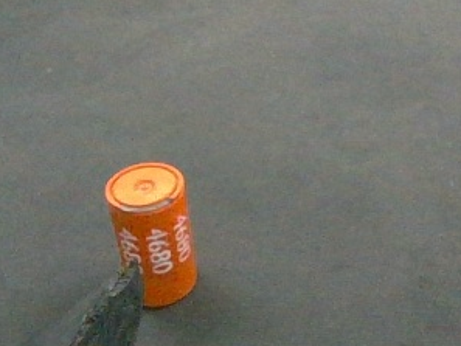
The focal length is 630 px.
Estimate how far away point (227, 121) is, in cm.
60.6
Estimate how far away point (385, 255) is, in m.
0.442
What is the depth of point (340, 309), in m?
0.396
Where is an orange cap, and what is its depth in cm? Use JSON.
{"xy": [154, 231], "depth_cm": 36.1}
